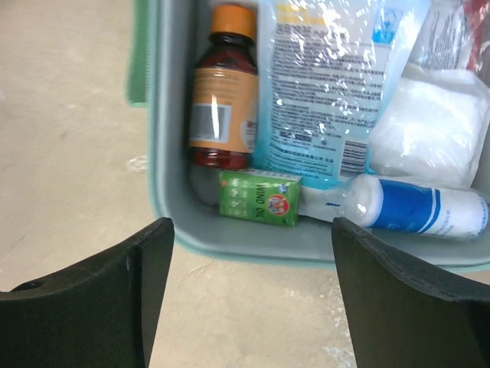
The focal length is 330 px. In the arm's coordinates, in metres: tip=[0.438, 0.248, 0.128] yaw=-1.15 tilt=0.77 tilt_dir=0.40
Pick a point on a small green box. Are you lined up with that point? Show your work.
Small green box: at (259, 193)
Where the gripper would land if lowered straight down: (250, 198)
Offset right in the picture ≈ 0.006 m
Offset up in the picture ≈ 0.003 m
Picture right, in the arm's axes = (cos(yaw), sin(yaw)) = (cos(-1.15), sin(-1.15)) = (0.408, -0.913)
Picture up, in the arm's axes = (-sin(yaw), cos(yaw)) = (0.913, 0.408)
Move = offset right × picture right + offset up × picture up = 0.006 × (0.408, -0.913) + 0.003 × (0.913, 0.408) = (0.005, -0.004) m
New position = tip + move = (0.438, 0.248) + (0.005, -0.004) = (0.443, 0.244) m
Length of the move = √(0.005² + (-0.004)²) = 0.006 m
Lined up (within 0.02 m)? 0.006 < 0.02, so yes
